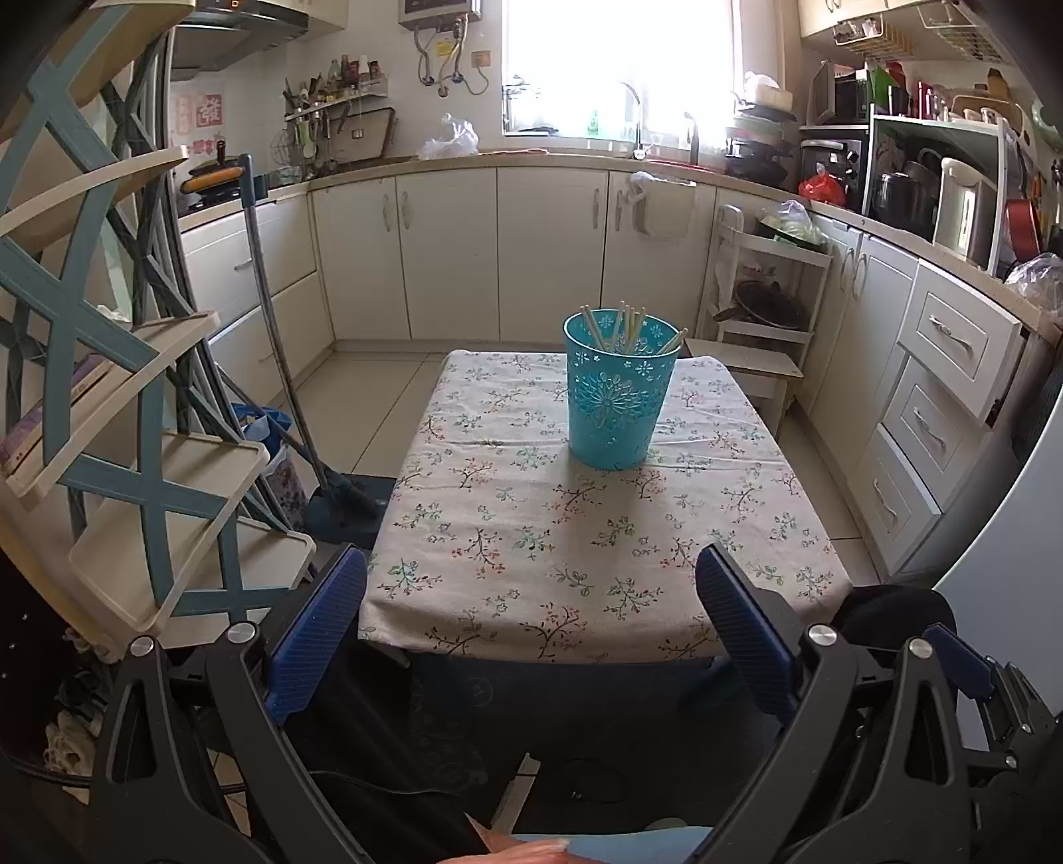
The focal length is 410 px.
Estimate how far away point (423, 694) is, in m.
0.62
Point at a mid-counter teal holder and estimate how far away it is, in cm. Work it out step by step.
Location: (618, 399)
Edges: (568, 391), (665, 394)
Size in the image = √((665 − 568)² + (394 − 391)²) = 97 px
Actual size ≈ 10.7 cm
Distance = focal length × actual size ÷ size in the image = 410 × 10.7 ÷ 97 = 45.2 cm
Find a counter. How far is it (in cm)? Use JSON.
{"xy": [487, 162], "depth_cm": 115.4}
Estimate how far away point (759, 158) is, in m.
1.22
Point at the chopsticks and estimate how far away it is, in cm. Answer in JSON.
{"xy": [622, 326], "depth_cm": 48.5}
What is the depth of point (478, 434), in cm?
53.6
